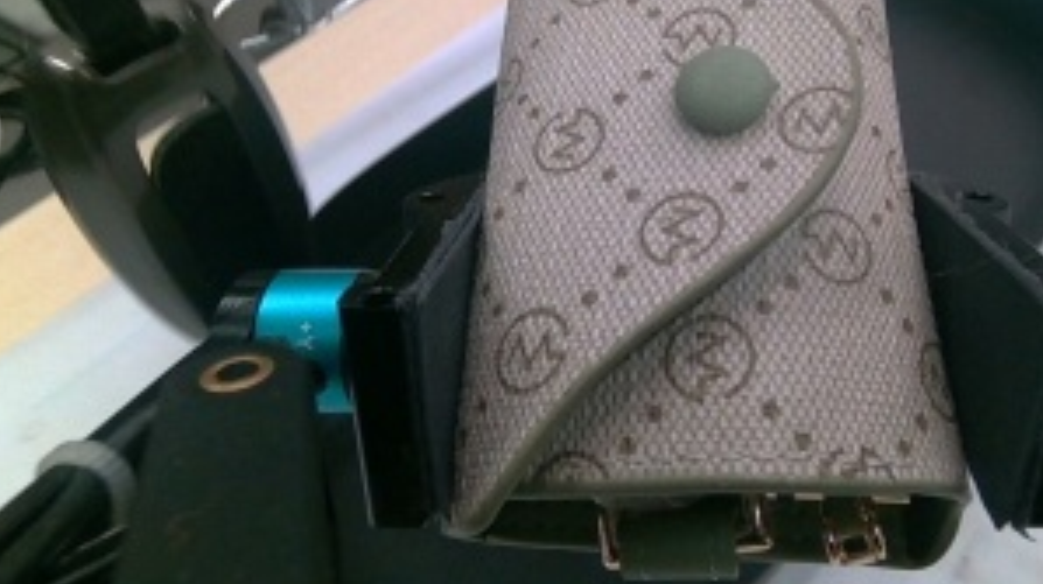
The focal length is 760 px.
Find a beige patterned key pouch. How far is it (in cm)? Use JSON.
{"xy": [705, 396], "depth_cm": 7.6}
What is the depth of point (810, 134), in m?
0.084
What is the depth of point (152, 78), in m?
0.133
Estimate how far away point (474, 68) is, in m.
0.298
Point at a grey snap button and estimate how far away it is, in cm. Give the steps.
Position in the image: (726, 78)
Opposite edges: (684, 71), (766, 111)
Size in the image = √((766 − 684)² + (111 − 71)²) = 91 px
True size ≈ 1.0 cm
Depth = focal length × true size ÷ size in the image = 760 × 1.0 ÷ 91 = 8.4 cm
